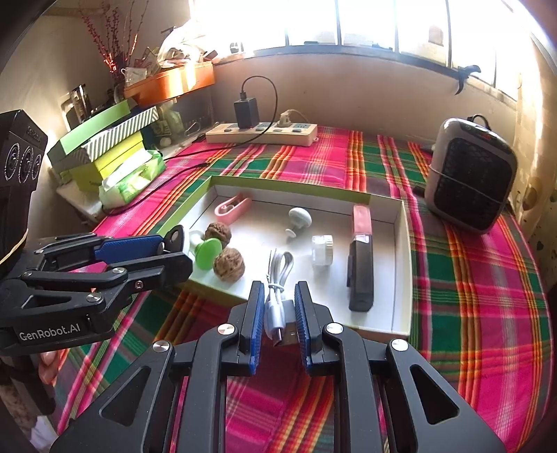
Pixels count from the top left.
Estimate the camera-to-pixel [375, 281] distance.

About 17.8 cm.

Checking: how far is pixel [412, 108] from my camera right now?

Approximately 36.9 cm.

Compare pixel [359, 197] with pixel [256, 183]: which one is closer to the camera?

The closer one is pixel [359, 197].

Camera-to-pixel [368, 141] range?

Somewhere near 40.7 cm.

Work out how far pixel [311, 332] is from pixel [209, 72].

It comes to 65.2 cm.

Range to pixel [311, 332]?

7.6 cm or so.

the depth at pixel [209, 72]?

About 45.4 cm from the camera.

